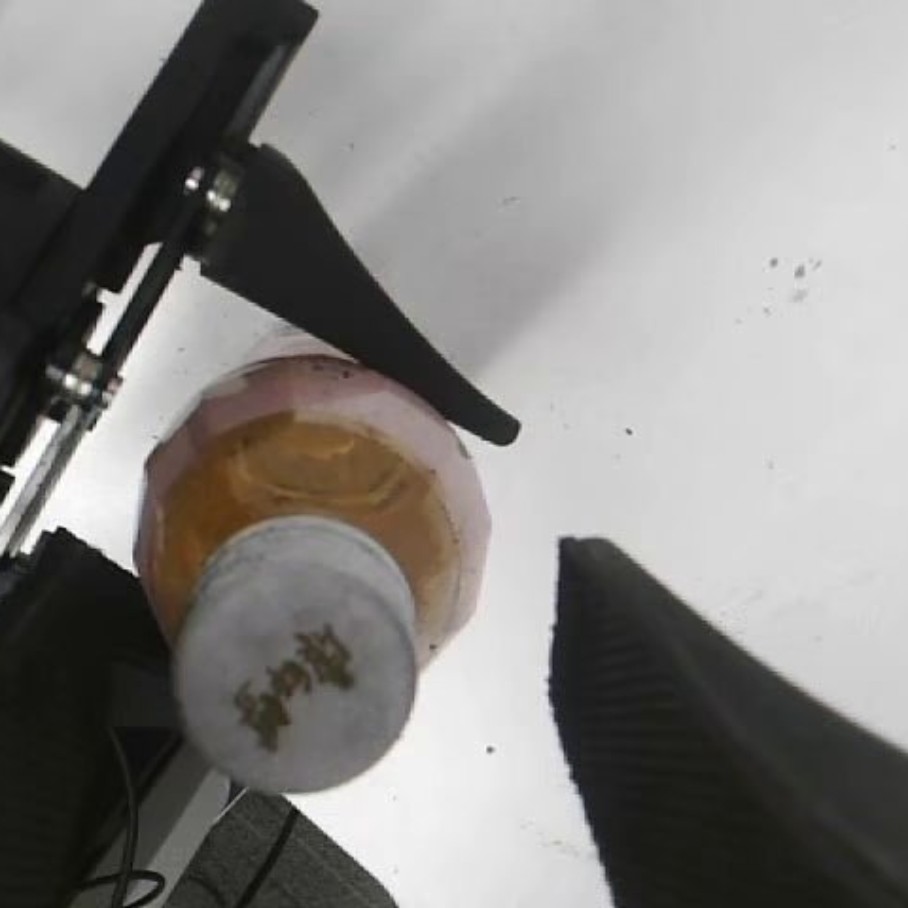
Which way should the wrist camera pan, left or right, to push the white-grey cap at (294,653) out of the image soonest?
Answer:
Right
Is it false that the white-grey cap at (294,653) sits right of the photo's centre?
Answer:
Yes
